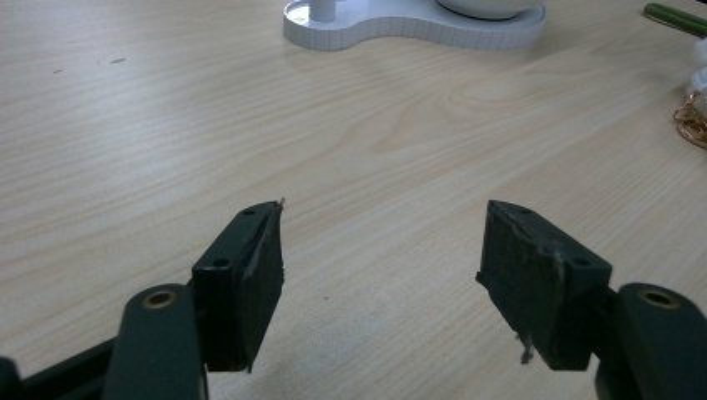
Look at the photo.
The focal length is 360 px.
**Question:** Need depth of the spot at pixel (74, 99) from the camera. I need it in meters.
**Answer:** Depth: 0.198 metres.

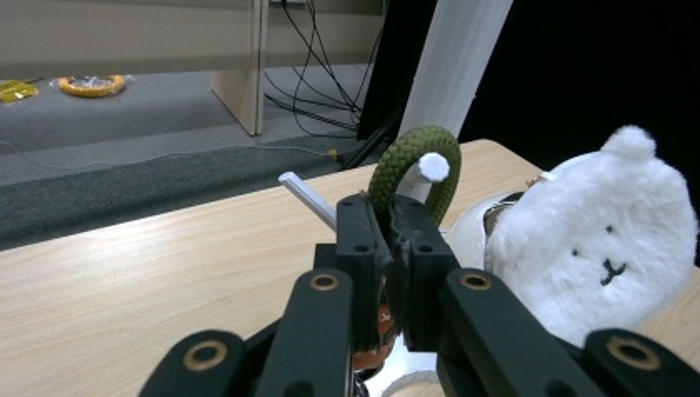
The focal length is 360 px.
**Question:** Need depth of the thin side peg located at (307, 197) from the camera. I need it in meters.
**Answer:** Depth: 0.157 metres.

